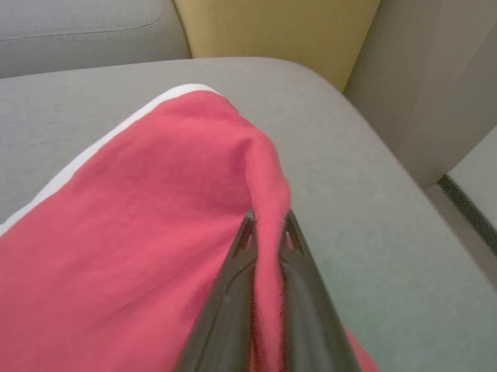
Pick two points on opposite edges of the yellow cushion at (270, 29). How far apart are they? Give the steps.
Actual span ≈ 31.2 cm
Edge pixels: (185, 29), (367, 29)
Span in the image = 367 − 185 = 182 px
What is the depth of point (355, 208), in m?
0.216
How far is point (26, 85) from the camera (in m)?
0.256
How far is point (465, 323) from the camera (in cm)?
17.5
